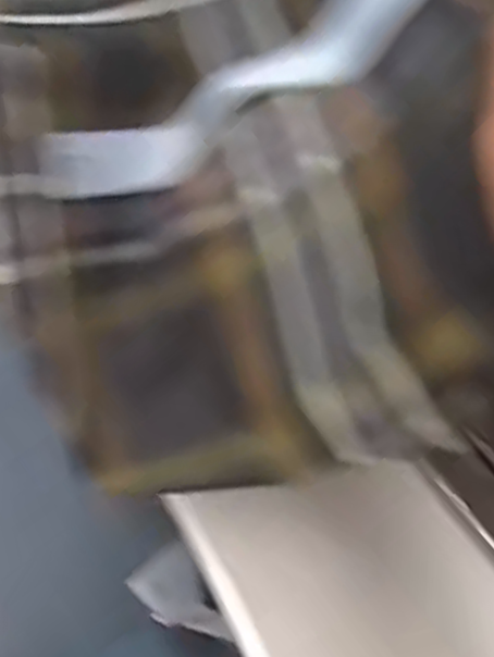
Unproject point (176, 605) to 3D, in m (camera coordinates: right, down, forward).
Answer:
(-0.052, 0.200, 0.609)

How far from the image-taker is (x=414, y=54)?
30.5 cm

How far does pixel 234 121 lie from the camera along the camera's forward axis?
33.9 cm

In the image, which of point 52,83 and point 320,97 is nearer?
point 52,83

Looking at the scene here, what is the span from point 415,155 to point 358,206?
0.088ft

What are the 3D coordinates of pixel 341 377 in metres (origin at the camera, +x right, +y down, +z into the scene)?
(0.033, 0.017, 0.301)

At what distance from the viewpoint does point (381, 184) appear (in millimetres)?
307

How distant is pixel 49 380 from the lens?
300 millimetres

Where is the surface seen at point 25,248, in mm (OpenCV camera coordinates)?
(-76, -28, 283)

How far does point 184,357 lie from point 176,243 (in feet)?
0.153

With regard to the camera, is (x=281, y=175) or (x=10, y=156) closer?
(x=10, y=156)

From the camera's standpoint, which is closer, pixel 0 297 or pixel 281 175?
pixel 0 297

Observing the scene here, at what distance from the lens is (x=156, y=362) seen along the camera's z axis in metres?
0.321

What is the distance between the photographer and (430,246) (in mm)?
284

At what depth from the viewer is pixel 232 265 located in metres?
0.337

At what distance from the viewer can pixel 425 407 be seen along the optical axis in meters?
0.290

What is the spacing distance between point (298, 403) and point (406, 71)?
0.127 meters

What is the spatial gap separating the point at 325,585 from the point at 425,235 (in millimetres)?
216

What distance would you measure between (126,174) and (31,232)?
0.061 meters

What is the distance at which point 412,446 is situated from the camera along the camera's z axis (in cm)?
29.9

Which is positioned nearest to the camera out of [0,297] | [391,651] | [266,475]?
[0,297]

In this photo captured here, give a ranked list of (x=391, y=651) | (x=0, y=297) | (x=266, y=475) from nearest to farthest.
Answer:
(x=0, y=297), (x=266, y=475), (x=391, y=651)
